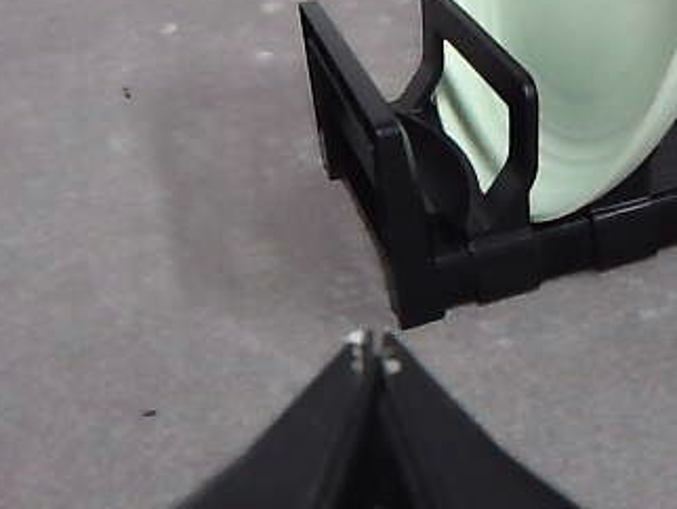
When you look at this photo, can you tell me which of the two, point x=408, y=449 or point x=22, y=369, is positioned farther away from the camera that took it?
Point x=22, y=369
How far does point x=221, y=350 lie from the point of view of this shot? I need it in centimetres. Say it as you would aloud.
Thirty-four centimetres
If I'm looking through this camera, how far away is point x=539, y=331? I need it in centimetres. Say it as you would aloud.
Thirty-three centimetres
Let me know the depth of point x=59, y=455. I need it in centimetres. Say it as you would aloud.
Thirty-one centimetres
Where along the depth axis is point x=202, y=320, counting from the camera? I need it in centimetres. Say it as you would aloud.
Thirty-six centimetres
